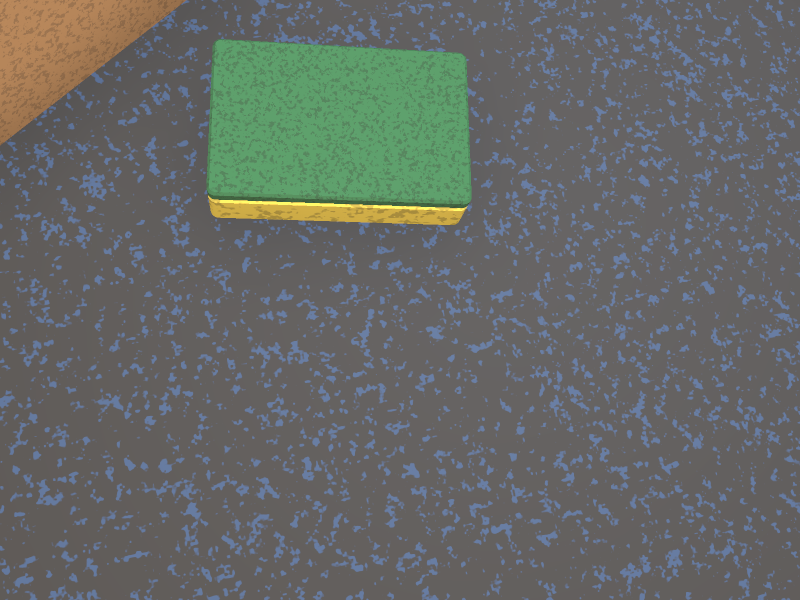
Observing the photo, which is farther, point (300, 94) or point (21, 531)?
point (300, 94)

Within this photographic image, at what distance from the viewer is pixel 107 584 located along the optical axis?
0.312 m

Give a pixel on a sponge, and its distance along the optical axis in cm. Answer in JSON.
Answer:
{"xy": [338, 133], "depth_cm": 34.0}

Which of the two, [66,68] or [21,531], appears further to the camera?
[66,68]

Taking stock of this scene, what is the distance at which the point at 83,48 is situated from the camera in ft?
1.125

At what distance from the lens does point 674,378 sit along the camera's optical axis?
0.359m

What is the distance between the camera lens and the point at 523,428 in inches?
13.62

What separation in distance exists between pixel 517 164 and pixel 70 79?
181 mm

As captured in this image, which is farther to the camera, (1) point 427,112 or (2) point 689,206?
(2) point 689,206

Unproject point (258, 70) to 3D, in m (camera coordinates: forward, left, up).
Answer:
(0.342, 0.054, 0.087)

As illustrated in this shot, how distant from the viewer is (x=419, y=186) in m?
0.338

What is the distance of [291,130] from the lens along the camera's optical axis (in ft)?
1.107

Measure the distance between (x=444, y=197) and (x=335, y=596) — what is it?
0.150 meters

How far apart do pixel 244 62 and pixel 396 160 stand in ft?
0.225

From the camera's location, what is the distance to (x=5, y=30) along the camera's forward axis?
30.0 centimetres

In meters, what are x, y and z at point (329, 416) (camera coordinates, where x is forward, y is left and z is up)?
(0.337, 0.026, -0.043)

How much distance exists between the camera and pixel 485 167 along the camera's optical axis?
37.3 cm

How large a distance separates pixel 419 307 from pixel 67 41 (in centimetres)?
16.4
